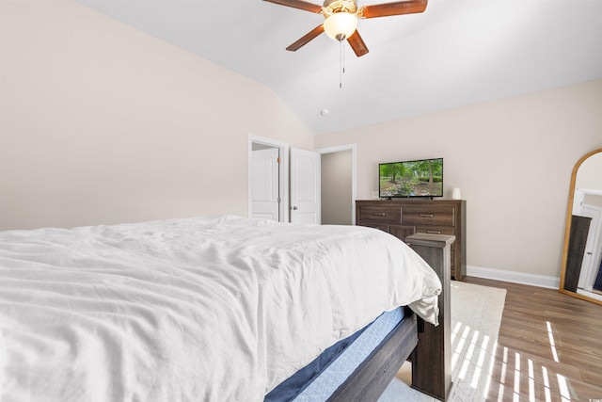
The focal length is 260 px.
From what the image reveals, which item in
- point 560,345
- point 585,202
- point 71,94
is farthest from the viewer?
point 585,202

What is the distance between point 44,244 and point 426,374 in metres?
1.92

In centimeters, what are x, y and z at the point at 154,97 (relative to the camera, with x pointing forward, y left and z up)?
(293, 163, 115)

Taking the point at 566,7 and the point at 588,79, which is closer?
the point at 566,7

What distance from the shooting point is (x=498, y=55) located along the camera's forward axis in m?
2.96

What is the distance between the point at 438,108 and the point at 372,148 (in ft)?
3.70

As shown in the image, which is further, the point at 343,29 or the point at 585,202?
the point at 585,202

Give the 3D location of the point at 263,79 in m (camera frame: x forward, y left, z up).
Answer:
(3.94, 0.56, 1.81)

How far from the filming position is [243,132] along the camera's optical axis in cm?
383

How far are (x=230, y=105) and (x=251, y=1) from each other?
1.38 meters

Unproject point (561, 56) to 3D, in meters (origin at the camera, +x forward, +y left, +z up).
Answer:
(2.79, -2.76, 1.54)

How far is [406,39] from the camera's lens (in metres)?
3.04

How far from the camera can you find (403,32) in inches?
116

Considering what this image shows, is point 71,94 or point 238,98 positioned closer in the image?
point 71,94

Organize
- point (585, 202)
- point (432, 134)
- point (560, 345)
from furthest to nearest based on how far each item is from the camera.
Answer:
point (432, 134), point (585, 202), point (560, 345)

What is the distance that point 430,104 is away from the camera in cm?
381

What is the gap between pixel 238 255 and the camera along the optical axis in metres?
0.82

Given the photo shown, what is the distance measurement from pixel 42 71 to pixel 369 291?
10.2 feet

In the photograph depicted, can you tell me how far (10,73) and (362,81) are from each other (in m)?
3.65

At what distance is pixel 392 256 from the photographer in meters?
1.16

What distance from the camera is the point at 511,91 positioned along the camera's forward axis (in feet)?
10.9

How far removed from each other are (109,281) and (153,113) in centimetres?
286

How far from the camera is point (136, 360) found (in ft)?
1.36
